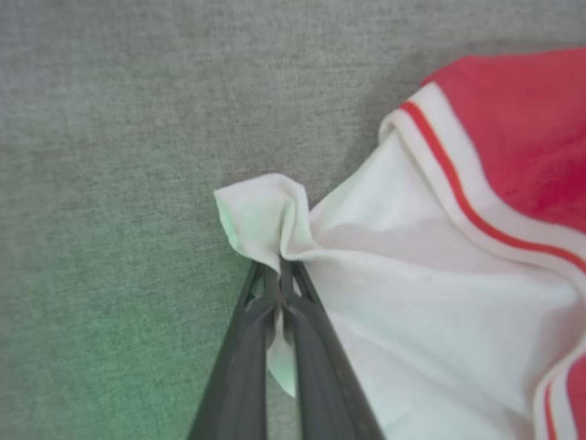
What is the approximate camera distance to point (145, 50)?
0.305 ft

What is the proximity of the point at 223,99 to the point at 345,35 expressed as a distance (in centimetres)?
5.2

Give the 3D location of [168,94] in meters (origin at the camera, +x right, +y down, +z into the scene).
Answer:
(-0.041, -0.041, 0.096)

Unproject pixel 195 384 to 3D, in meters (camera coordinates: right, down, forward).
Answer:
(-0.035, 0.058, 0.106)

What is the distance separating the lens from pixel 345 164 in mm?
114

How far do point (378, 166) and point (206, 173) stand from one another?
0.064m

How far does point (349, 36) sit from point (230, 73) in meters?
0.047

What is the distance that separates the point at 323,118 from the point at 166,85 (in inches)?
2.17

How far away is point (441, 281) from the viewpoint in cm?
10.5

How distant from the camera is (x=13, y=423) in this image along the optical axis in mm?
98

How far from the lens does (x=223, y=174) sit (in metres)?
0.104

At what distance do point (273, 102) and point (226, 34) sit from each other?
0.027 m

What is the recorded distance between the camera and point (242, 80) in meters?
0.102

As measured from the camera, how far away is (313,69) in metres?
0.107

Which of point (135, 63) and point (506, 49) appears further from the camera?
point (506, 49)

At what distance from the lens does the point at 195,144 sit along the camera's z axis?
0.326ft

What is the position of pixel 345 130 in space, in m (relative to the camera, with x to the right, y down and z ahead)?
(0.019, -0.033, 0.113)

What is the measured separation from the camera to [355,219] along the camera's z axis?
0.375 feet

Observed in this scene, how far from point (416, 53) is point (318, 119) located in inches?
1.93

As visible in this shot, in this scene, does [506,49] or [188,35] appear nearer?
[188,35]
